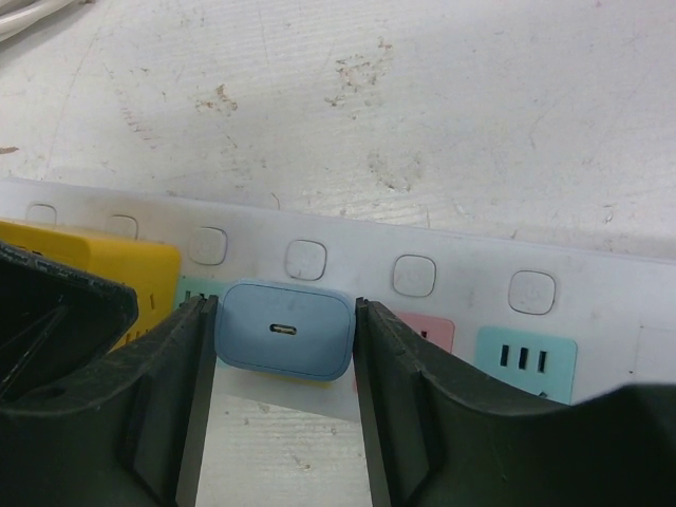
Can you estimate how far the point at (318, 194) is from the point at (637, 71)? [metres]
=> 0.140
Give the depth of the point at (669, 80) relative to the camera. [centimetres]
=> 19.6
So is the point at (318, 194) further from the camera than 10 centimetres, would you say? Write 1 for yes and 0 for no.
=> 1
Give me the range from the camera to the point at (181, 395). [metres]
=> 0.096
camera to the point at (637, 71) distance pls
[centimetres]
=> 19.8
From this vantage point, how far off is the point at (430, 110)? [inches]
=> 8.2
